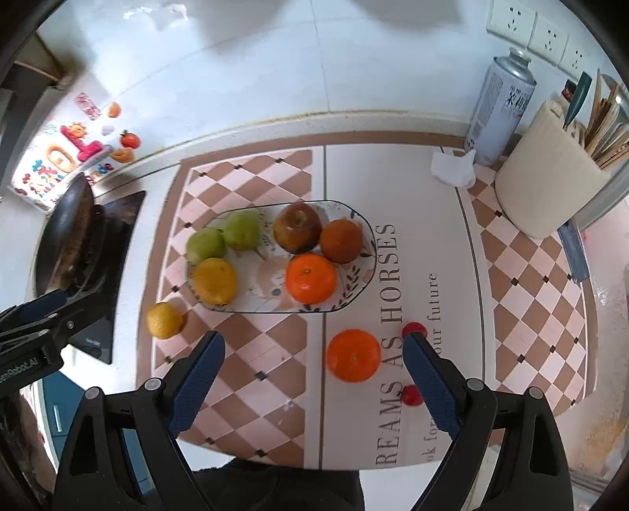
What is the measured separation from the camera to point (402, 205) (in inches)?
13.73

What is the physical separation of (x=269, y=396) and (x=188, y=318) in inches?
6.87

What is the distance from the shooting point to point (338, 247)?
284mm

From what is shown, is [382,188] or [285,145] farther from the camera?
[285,145]

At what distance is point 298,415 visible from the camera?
27.6 cm

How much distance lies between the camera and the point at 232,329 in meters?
0.33

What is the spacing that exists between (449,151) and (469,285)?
26.0 centimetres

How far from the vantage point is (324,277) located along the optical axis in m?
0.28

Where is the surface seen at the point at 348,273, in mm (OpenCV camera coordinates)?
(48, 9, 317)

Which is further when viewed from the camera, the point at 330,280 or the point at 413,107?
the point at 413,107

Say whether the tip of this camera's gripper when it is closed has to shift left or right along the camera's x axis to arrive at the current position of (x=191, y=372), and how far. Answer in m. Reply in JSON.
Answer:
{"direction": "left", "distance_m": 0.047}

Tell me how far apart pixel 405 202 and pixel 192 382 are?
36.4cm

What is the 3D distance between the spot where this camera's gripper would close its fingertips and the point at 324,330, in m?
0.19

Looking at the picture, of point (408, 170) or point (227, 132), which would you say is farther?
point (227, 132)

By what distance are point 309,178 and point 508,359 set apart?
43.0 centimetres

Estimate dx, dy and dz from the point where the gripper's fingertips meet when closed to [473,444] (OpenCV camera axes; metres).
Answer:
(0.044, 0.013, -0.087)

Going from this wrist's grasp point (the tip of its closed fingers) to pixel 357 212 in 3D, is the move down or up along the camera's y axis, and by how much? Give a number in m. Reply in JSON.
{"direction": "up", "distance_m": 0.119}

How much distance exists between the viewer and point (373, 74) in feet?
0.97

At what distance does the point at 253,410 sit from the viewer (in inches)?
11.22

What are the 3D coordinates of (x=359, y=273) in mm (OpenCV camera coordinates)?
(60, 8, 309)

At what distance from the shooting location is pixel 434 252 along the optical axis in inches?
12.53

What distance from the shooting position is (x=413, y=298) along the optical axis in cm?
30.3

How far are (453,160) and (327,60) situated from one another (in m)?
0.27

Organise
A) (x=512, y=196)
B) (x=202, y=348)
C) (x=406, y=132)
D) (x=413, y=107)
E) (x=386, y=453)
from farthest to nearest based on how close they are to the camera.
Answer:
1. (x=406, y=132)
2. (x=413, y=107)
3. (x=512, y=196)
4. (x=386, y=453)
5. (x=202, y=348)

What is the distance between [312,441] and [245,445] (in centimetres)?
9.9

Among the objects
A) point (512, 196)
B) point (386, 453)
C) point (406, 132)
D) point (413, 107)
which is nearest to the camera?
point (386, 453)

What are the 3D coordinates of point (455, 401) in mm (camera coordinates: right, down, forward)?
(47, 44, 60)
